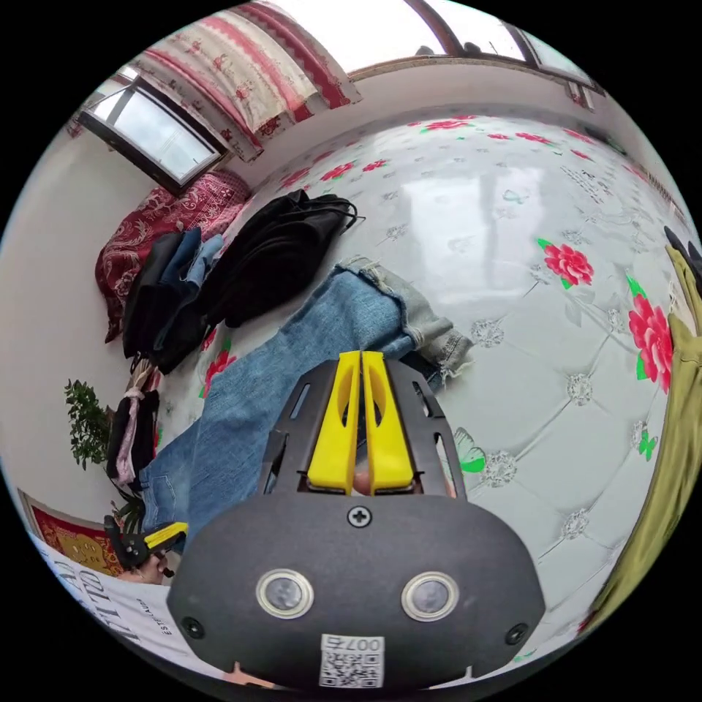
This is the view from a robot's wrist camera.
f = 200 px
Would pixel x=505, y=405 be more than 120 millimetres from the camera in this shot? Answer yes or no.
yes
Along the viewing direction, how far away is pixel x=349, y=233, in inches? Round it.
14 inches
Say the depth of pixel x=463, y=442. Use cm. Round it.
16 centimetres
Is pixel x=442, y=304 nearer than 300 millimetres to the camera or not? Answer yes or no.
yes
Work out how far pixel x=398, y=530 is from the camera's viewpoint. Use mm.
41 millimetres
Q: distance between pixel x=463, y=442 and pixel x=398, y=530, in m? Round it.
0.15 metres
